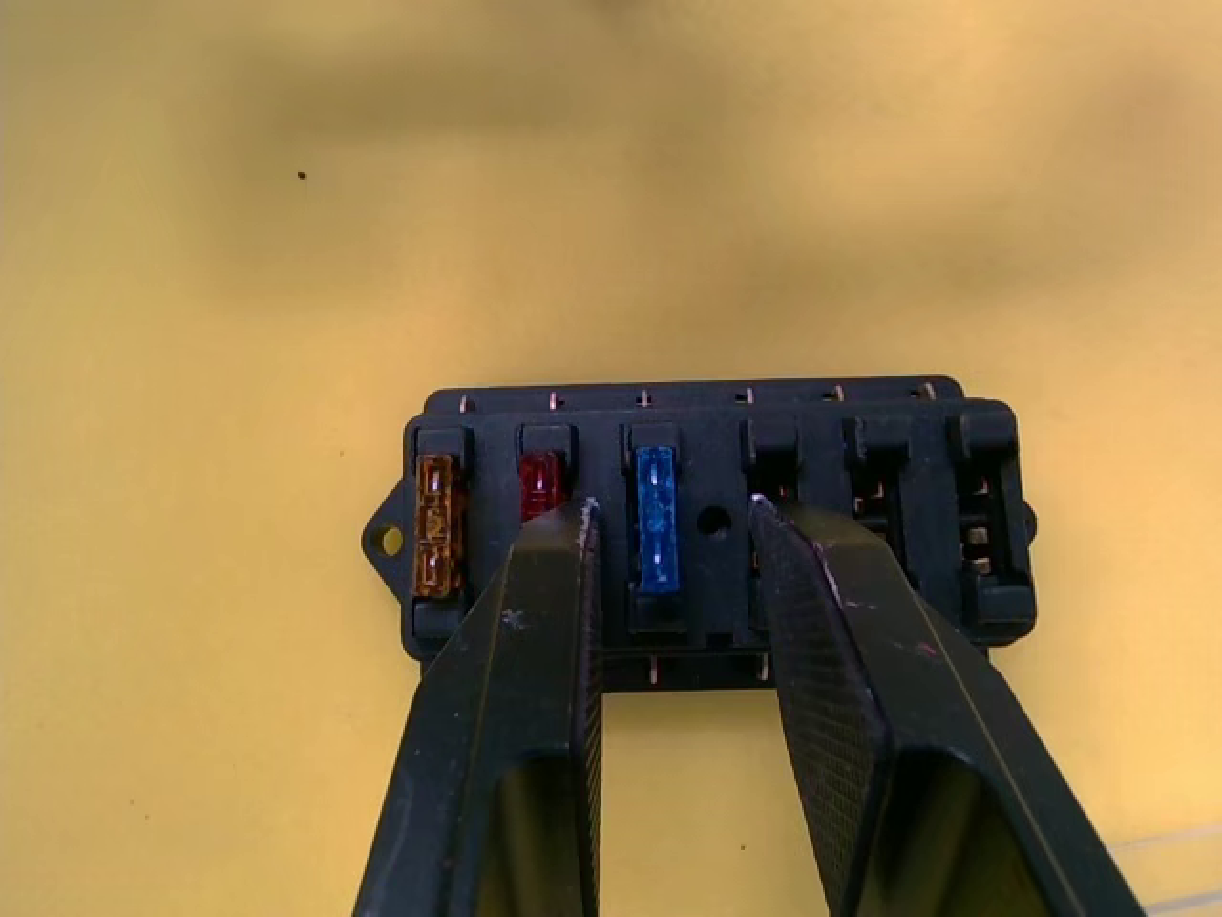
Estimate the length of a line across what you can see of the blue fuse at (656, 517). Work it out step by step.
Real span: about 2.0 cm
Edges: (654, 447), (660, 592)
Span in the image = sqrt((660 - 654)^2 + (592 - 447)^2) = 145 px
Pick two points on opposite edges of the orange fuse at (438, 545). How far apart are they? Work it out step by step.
Real span: about 2.0 cm
Edges: (438, 455), (438, 598)
Span in the image = 598 - 455 = 143 px
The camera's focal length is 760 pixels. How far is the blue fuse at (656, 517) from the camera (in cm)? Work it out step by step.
Depth = focal length * real span / span in the image = 760 * 2.0 / 145 = 10.5 cm
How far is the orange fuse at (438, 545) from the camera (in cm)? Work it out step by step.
Depth = focal length * real span / span in the image = 760 * 2.0 / 143 = 10.6 cm
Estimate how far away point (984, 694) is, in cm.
6.2
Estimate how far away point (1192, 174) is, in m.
0.156
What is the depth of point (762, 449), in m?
0.106
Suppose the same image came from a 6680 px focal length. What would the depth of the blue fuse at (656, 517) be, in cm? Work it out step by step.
Depth = focal length * real span / span in the image = 6680 * 2.0 / 145 = 92.1 cm
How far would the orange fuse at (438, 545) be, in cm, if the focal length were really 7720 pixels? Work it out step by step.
Depth = focal length * real span / span in the image = 7720 * 2.0 / 143 = 108.0 cm
